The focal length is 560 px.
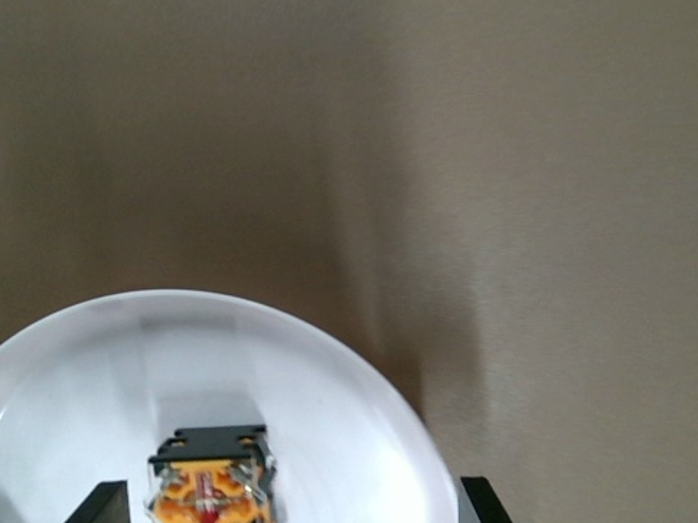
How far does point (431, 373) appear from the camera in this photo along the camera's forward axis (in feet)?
0.611

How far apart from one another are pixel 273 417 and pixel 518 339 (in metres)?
0.085

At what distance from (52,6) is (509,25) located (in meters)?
0.144

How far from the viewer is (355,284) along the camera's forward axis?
18.4 centimetres

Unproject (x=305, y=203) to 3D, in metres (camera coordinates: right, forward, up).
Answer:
(-0.014, 0.181, 0.018)

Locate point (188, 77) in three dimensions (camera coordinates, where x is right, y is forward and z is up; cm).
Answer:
(-5.1, 17.8, 5.9)

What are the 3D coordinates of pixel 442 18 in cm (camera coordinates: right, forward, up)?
(2.9, 17.7, 7.5)

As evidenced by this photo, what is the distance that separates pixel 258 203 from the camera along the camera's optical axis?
18.1 centimetres

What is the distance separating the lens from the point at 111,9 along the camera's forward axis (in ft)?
0.579

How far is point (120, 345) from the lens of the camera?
0.590 ft

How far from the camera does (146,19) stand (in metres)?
0.177

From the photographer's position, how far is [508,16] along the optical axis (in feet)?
0.580

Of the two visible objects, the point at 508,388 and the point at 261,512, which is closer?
the point at 261,512

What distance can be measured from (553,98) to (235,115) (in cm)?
10.0

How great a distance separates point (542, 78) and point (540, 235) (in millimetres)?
49

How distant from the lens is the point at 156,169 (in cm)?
18.0

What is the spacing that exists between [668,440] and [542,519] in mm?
50

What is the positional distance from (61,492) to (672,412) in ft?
0.691

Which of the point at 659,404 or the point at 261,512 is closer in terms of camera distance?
the point at 261,512

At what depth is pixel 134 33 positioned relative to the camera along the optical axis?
0.177 meters

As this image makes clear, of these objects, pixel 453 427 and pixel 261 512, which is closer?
pixel 261 512
